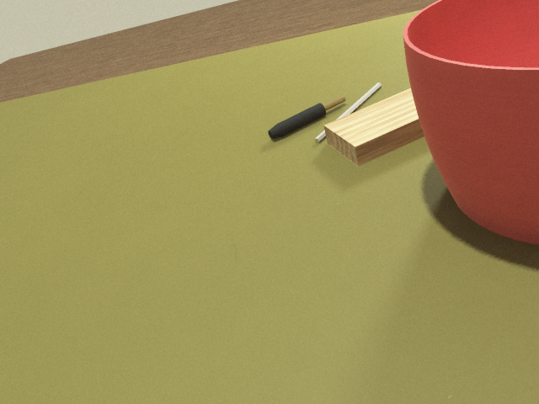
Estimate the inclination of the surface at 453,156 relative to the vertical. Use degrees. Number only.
12

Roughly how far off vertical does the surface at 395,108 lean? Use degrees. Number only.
90

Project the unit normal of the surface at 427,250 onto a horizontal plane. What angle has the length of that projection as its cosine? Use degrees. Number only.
90

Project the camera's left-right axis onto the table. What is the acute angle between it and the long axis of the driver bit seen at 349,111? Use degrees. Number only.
50

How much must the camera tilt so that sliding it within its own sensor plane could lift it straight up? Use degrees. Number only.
34

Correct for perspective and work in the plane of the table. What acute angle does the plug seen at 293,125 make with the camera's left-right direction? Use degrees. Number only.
29

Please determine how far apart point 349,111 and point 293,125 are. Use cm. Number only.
4

